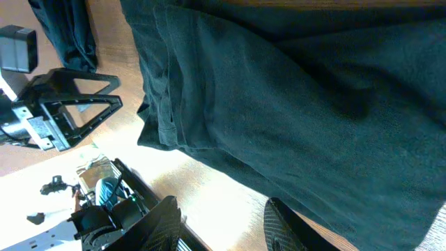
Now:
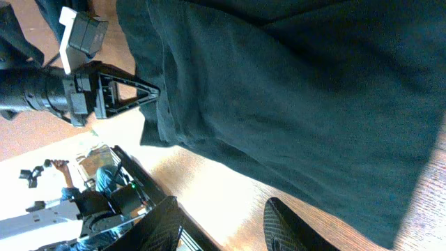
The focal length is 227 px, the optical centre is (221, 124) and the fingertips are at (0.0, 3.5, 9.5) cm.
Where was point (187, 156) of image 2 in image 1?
[187, 168]
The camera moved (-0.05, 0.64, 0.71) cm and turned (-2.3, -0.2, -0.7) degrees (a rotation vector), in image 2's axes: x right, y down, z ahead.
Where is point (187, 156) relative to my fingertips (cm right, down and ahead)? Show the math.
Match in image 1: (187, 168)
Lens distortion: small
Corrected for the turn = (187, 168) rotated by (2.3, 0.2, 0.7) degrees = (188, 158)
Shift in y = 158 - 156 = 2 px, too small to triangulate
Depth by eye ≈ 34.8 cm
Right of the camera = (x - centre x) × depth / focal length = (187 - 221) × 34.8 / 227 = -5.2 cm
Down from the camera = (y - centre y) × depth / focal length = (156 - 124) × 34.8 / 227 = 4.9 cm
From the fingertips = (right, down, depth) - fingertips = (-5.2, 4.9, 34.8) - (0.0, 3.5, 9.5) = (-5.2, 1.4, 25.3) cm
Between the fingers? no
